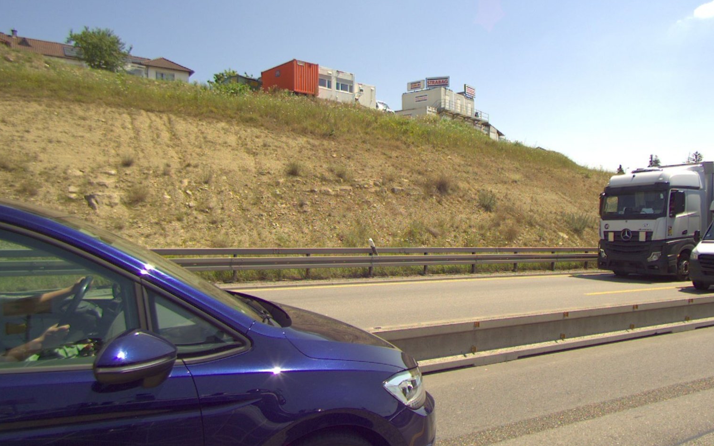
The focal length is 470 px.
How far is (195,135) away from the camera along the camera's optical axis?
71.2 ft

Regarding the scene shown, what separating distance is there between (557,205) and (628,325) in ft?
75.2

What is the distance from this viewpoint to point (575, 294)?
10661 millimetres

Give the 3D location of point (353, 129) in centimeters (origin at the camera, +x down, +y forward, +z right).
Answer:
(-537, 2786, -19)

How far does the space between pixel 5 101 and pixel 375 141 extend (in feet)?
55.7

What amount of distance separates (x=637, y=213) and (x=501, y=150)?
59.0 feet

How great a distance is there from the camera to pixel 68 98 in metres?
21.2

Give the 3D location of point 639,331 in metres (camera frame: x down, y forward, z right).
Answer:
(1.53, 6.60, 4.16)

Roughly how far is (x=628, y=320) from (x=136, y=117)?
833 inches

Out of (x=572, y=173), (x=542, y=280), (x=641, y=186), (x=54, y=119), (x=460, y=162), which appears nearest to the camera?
(x=542, y=280)

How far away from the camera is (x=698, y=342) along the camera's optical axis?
6.22 metres

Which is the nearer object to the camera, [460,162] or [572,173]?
[460,162]

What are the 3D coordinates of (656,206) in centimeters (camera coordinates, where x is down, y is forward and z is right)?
(-53, 1497, 999)

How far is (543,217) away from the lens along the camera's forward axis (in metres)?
25.7

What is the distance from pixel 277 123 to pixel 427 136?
407 inches

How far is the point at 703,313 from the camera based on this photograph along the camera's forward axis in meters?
7.52

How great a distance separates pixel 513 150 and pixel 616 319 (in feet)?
95.6

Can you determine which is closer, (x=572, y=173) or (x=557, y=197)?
(x=557, y=197)

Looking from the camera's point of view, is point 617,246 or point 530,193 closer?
point 617,246

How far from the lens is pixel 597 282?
1292 centimetres

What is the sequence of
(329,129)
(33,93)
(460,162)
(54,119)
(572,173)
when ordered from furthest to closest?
(572,173), (460,162), (329,129), (33,93), (54,119)

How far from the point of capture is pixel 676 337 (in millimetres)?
6378

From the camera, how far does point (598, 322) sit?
628cm
